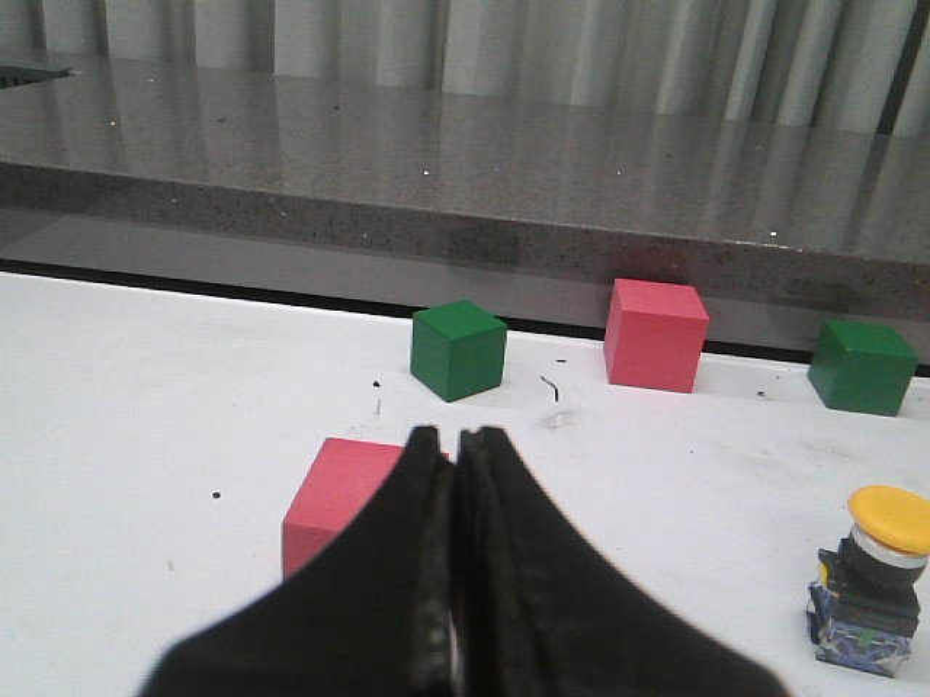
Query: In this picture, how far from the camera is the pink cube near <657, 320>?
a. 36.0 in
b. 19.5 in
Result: b.
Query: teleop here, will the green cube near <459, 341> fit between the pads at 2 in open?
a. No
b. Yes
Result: a.
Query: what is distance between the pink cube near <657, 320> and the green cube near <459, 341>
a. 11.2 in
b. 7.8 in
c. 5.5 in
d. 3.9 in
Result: c.
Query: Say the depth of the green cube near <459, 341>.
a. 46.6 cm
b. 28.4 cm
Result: a.
